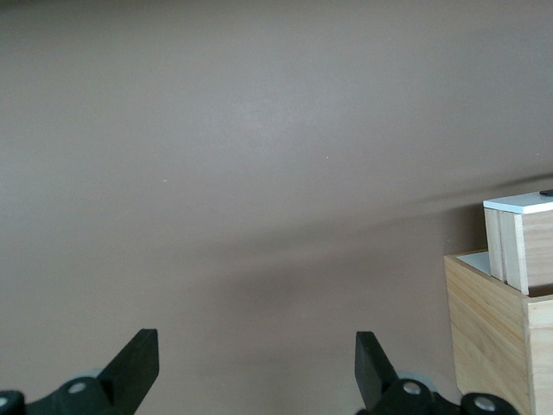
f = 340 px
Weighing the point at [367, 381] against the point at [217, 107] for camera distance, the nearer is the point at [367, 381].
The point at [80, 107] sits 55.2 centimeters from the camera.
The depth of the point at [54, 189] is 57.4 centimeters.
